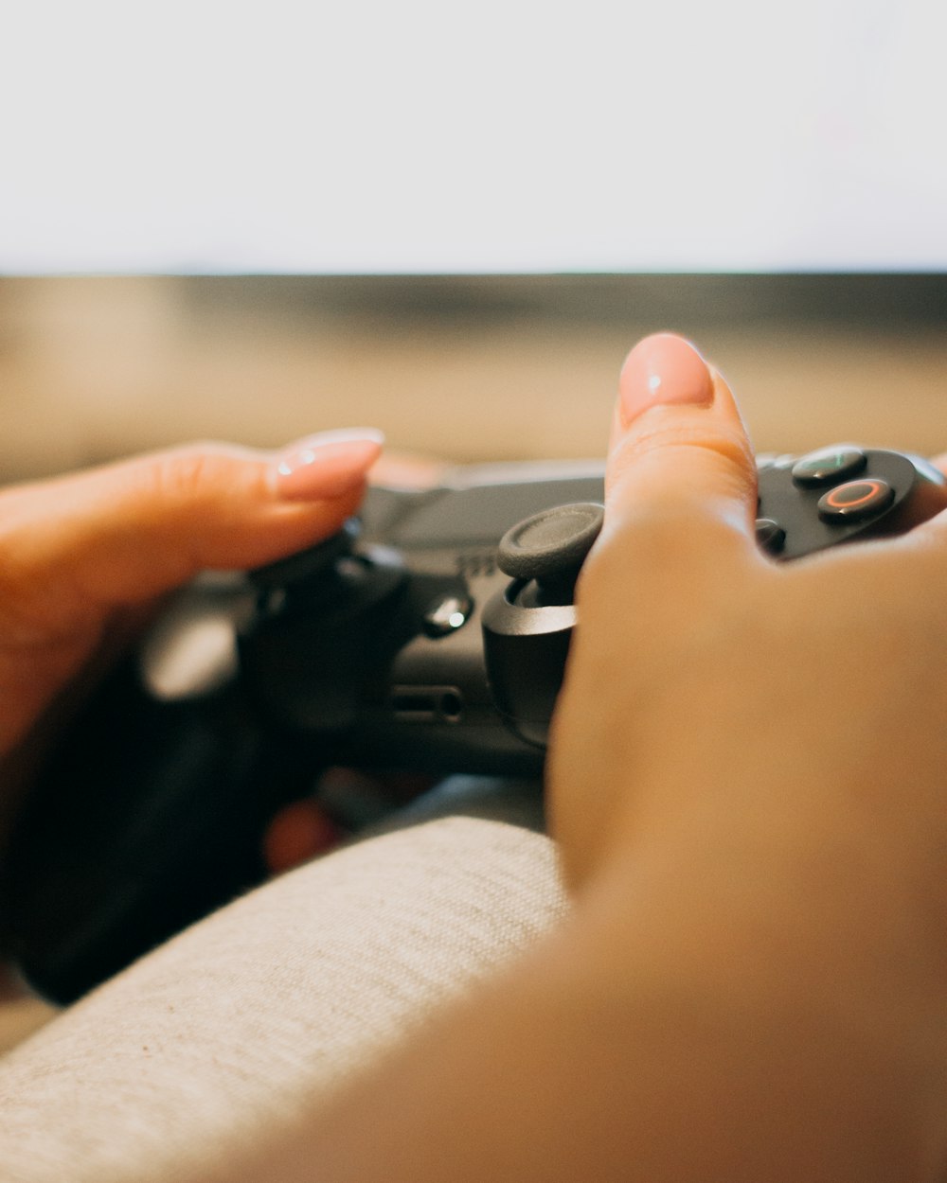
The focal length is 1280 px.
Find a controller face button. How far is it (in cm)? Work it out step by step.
Position in the image: (828, 467)
Opposite edges: (792, 476), (866, 457)
Apparent size = sqrt((866 - 792)^2 + (476 - 457)^2) = 76 px
True size: about 1.1 cm
Depth = focal length * true size / apparent size = 1280 * 1.1 / 76 = 18.5 cm
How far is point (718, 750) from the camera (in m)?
0.135
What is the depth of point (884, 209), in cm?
22.5
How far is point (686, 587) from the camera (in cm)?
14.6
